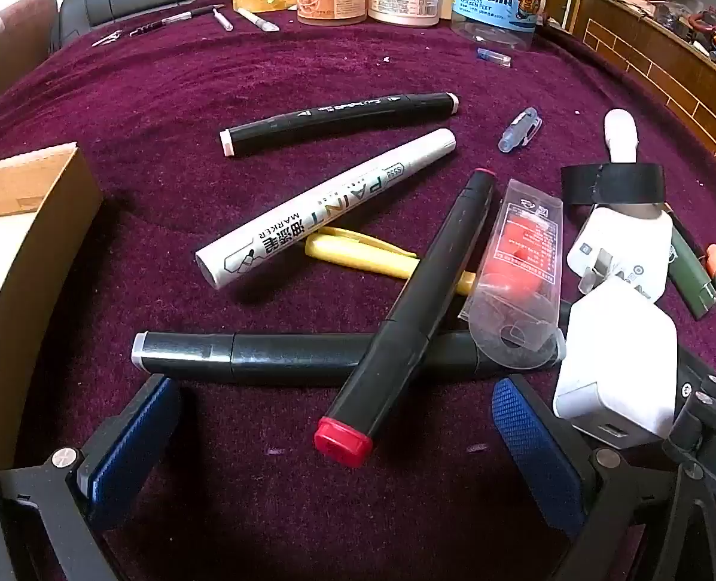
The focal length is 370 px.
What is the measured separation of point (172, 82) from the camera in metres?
0.232

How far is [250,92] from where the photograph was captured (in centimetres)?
21.4

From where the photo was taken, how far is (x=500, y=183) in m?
0.172

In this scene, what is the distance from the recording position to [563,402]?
101mm

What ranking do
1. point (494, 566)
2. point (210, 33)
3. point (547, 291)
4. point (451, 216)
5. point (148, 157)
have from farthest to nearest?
point (210, 33) > point (148, 157) > point (451, 216) > point (547, 291) > point (494, 566)

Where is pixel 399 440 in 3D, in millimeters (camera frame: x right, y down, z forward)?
(13, 45, 104)

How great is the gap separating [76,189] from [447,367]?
0.167m

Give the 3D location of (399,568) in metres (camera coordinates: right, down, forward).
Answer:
(0.013, 0.079, 0.082)

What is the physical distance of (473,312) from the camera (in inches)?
4.08

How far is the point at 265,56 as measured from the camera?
10.10 inches

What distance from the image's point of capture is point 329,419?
7.6cm

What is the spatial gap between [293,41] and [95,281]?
0.278m

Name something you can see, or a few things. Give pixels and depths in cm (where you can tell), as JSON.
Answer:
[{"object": "white paint marker", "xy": [326, 208], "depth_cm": 13.1}, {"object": "clear packet", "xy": [520, 265]}, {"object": "cardboard box", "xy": [3, 253]}, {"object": "yellow pen", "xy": [362, 253], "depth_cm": 13.2}, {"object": "purple cloth", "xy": [272, 68], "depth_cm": 23.9}, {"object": "black marker", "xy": [422, 301], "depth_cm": 10.3}]

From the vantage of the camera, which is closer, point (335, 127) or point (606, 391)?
point (606, 391)

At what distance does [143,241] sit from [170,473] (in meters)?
0.099

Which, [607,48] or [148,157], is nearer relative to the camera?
[148,157]

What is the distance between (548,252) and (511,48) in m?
0.304

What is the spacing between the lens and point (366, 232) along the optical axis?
148mm
